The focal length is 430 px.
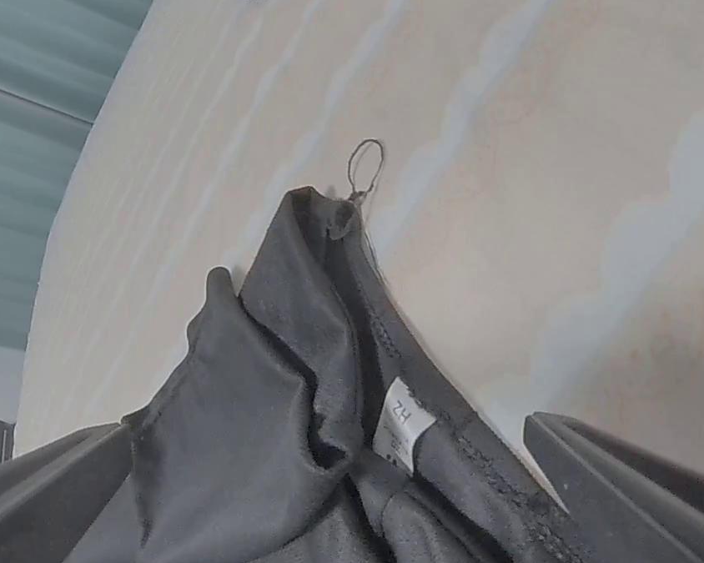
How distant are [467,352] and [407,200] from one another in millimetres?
58

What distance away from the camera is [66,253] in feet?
2.710

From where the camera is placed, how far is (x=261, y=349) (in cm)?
17.7

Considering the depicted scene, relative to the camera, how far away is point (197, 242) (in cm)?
28.0

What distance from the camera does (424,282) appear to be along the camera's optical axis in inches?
5.55

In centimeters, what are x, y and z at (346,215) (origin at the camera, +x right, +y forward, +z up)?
(-0.2, 16.9, 2.6)

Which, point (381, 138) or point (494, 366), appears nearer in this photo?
point (494, 366)

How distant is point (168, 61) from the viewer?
520 millimetres

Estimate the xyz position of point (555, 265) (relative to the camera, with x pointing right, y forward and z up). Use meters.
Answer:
(0.054, 0.110, 0.003)

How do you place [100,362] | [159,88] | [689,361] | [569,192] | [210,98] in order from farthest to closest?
[159,88]
[100,362]
[210,98]
[569,192]
[689,361]

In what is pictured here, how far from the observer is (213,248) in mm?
259

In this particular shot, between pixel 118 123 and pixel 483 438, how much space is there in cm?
84.4

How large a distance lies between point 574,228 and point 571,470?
6.0 cm

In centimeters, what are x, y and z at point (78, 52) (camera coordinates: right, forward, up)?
(-98.4, 123.3, 80.0)

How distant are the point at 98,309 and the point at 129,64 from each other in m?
0.775

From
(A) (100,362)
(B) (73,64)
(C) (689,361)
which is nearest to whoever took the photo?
(C) (689,361)

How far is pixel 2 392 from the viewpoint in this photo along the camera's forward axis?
1994mm

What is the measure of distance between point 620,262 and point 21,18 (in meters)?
1.761

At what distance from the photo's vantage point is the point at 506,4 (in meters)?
0.131

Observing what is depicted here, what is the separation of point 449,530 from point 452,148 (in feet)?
0.376

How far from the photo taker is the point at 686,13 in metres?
0.086

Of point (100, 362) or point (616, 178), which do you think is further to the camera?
point (100, 362)

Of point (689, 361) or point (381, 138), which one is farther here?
point (381, 138)
